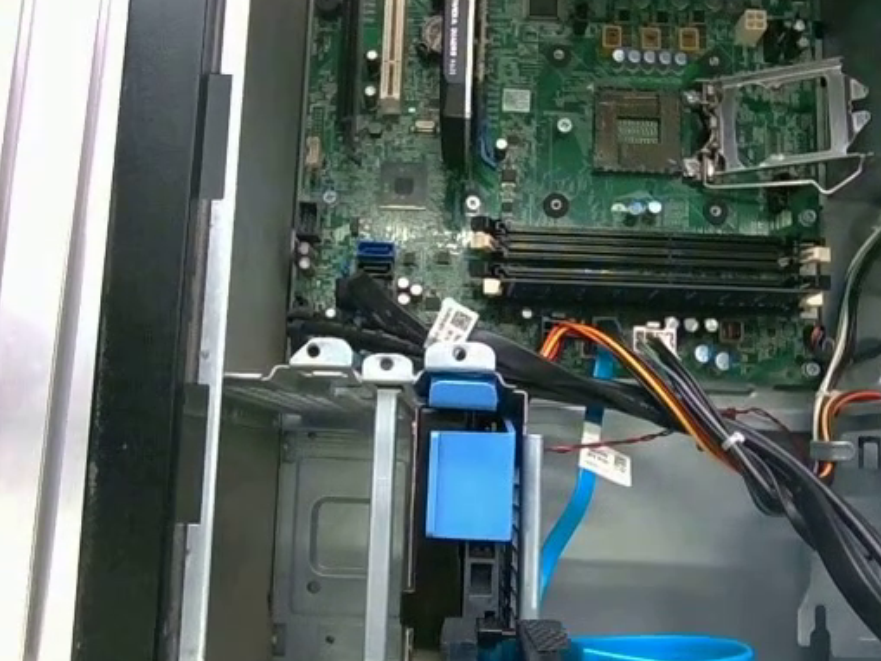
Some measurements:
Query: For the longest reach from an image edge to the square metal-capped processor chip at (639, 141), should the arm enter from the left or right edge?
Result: left
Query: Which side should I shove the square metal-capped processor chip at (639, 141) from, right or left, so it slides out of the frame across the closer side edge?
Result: left
